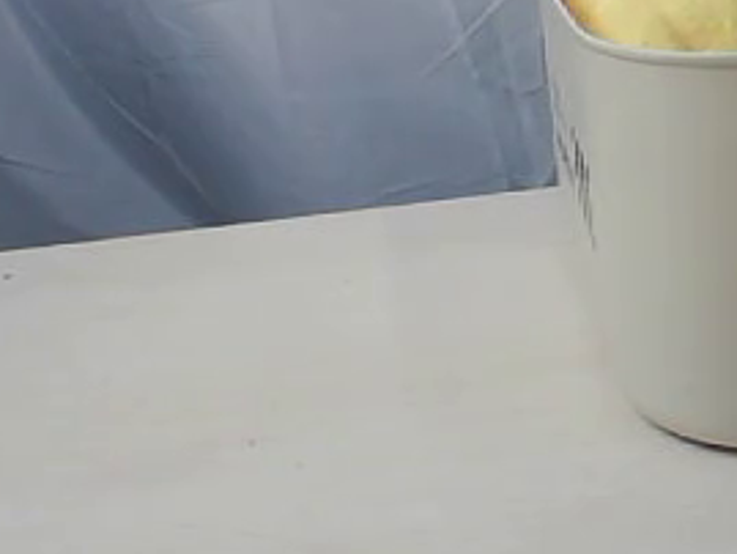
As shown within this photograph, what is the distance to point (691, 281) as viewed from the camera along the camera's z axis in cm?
45.0

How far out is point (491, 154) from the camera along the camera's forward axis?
34.12 inches

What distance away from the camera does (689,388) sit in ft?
1.542

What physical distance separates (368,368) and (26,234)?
21.02 inches

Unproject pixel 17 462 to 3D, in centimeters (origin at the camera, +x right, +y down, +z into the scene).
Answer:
(-13.8, 7.3, 51.8)

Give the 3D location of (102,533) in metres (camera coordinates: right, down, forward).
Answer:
(-0.094, 0.092, 0.471)

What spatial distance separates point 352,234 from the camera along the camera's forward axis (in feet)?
2.225

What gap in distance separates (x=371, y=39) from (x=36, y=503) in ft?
1.418

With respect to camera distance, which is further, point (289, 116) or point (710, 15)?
point (289, 116)

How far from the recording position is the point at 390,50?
837 millimetres

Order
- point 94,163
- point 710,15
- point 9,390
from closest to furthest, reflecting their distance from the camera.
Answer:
point 710,15
point 9,390
point 94,163

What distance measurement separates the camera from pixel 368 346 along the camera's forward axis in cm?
57.4

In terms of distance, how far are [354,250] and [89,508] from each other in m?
0.223

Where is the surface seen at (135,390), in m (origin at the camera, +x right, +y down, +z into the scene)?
(-0.097, 0.048, 0.560)

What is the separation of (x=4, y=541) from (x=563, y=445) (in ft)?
0.668

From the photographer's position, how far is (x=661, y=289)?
460 millimetres

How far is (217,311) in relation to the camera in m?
0.617

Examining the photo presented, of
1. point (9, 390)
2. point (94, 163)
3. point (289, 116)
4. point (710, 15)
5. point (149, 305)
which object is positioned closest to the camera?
point (710, 15)

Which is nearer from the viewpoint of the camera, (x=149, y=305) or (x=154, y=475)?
(x=154, y=475)

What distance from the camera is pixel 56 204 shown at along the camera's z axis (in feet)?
3.264

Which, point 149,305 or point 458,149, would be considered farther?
point 458,149

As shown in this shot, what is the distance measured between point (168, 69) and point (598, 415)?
1.533 feet

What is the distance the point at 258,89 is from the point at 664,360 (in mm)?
449
